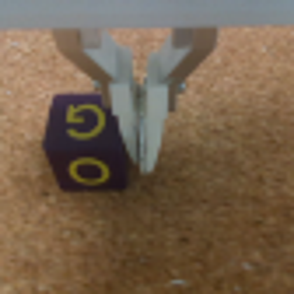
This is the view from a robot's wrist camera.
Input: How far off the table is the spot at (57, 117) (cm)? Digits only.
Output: 3.4
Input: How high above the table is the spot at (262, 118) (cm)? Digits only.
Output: 0.0
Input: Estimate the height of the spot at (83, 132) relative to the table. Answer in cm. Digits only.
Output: 3.6
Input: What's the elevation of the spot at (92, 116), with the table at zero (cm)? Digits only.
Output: 3.4
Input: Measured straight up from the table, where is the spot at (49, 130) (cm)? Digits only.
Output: 3.4
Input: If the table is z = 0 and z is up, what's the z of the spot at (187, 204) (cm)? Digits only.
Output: 0.0
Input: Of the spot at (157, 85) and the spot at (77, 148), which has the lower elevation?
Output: spot at (77, 148)
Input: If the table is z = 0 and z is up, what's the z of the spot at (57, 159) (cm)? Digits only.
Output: 2.9
